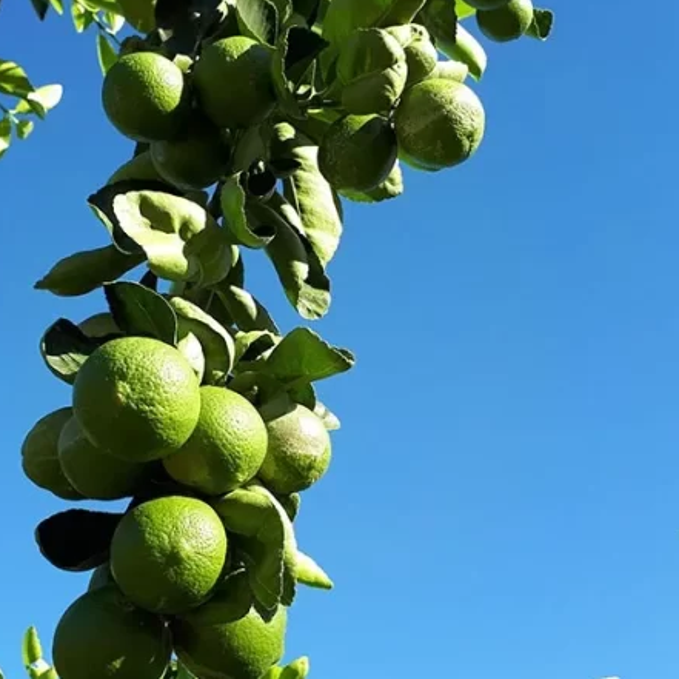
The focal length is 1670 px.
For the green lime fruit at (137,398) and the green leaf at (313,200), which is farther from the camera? The green leaf is farther.
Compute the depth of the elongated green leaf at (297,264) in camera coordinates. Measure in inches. About 32.2 inches from the camera.
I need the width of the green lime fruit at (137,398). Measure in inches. roughly 2.2 inches
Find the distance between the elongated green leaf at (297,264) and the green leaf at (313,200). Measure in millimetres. Looks like 43 millimetres.
